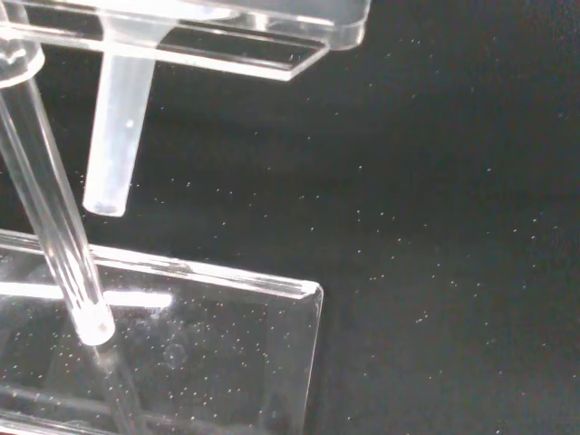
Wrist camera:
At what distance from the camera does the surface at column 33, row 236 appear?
29.9 centimetres.
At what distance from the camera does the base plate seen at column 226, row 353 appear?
25.7 centimetres.
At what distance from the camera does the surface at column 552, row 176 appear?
36.5 centimetres.
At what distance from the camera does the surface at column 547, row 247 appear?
32.0 centimetres.
